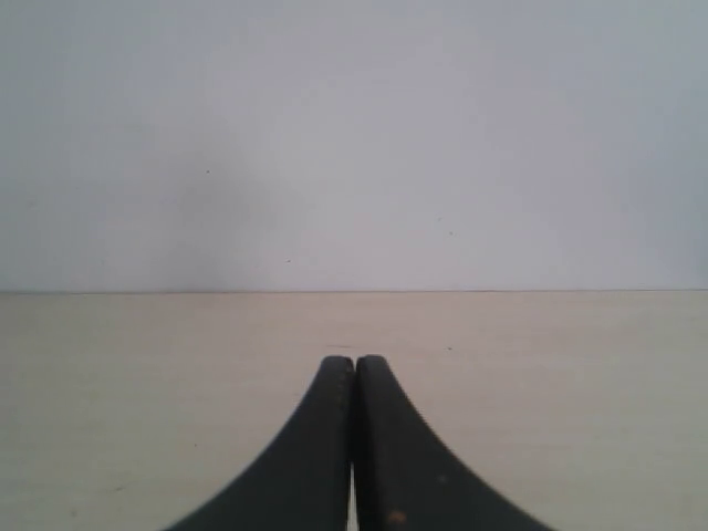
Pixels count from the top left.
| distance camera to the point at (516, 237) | 672 millimeters |
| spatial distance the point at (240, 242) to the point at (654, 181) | 500 millimeters |
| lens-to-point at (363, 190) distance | 656 millimeters |
